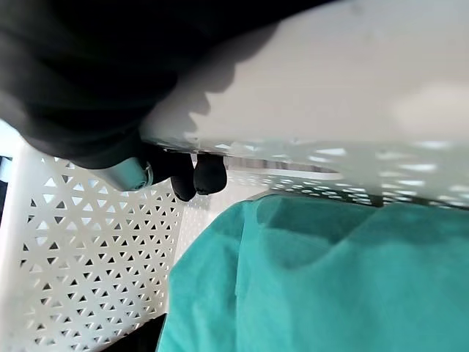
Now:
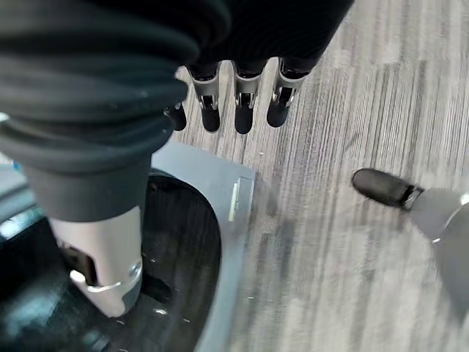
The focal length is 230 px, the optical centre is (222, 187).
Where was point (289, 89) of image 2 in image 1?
moved
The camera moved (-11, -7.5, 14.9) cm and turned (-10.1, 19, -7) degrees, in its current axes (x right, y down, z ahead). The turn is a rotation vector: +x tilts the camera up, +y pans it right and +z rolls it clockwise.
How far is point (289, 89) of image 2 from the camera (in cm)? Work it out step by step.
Match in image 1: it moved, so can't triangulate
Estimated depth ≈ 14.3 cm
